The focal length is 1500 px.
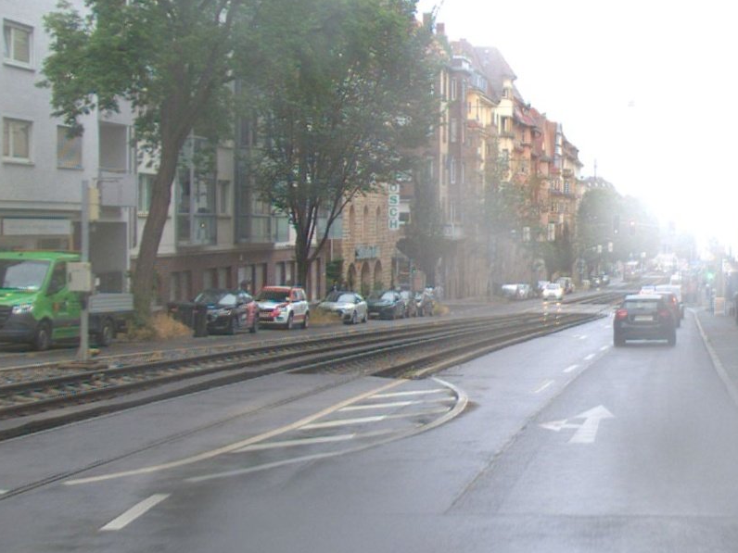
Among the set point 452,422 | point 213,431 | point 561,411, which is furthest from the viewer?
point 561,411

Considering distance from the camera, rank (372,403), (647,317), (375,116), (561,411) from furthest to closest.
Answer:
(375,116)
(647,317)
(372,403)
(561,411)

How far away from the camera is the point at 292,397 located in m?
19.0

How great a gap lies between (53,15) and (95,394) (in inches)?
836

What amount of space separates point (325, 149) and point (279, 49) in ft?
54.7

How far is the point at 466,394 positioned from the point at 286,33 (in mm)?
23344

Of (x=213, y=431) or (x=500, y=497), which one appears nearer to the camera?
(x=500, y=497)

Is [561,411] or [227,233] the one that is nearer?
[561,411]

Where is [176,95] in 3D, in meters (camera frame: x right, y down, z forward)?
(-5.52, -5.00, 44.81)

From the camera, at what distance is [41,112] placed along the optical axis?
153ft

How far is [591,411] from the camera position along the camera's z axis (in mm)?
17255

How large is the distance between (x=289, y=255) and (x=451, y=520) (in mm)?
66322

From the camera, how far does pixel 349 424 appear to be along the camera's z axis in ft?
53.2

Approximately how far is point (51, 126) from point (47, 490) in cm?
3774

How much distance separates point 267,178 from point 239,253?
8.18 m

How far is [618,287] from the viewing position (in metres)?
42.0

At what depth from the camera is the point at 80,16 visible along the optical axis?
1609 inches

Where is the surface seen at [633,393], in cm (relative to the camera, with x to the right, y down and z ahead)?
(362, 153, 2030)

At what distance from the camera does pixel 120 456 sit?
12878 millimetres

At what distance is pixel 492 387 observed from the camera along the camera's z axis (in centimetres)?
2149

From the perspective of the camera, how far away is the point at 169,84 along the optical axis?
4253 cm

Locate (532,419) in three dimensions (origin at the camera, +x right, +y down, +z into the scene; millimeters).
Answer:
(1781, 1491, 16271)
